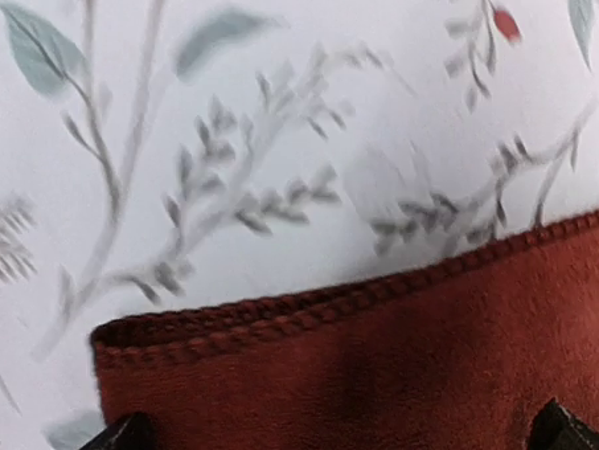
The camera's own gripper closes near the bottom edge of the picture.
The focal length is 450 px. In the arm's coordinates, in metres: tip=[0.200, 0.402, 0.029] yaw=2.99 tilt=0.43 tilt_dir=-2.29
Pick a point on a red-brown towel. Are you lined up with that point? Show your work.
Red-brown towel: pixel (374, 404)
Where the gripper would land: (329, 410)
Gap right in the picture ≈ 0.012 m
Gap up in the picture ≈ 0.000 m
Picture right, in the arm's axes = (cos(yaw), sin(yaw)) = (cos(2.99), sin(2.99)) = (-0.989, 0.151)
Picture up, in the arm's axes = (-sin(yaw), cos(yaw)) = (-0.151, -0.989)
Move = gap right × picture right + gap up × picture up = 0.012 × (-0.989, 0.151) + 0.000 × (-0.151, -0.989) = (-0.012, 0.002) m
New position = tip + move = (0.200, 0.402) + (-0.012, 0.002) = (0.188, 0.404) m
Distance to move = √((-0.012)² + 0.002²) = 0.012 m
Lined up (within 0.02 m)? 0.012 < 0.02, so yes
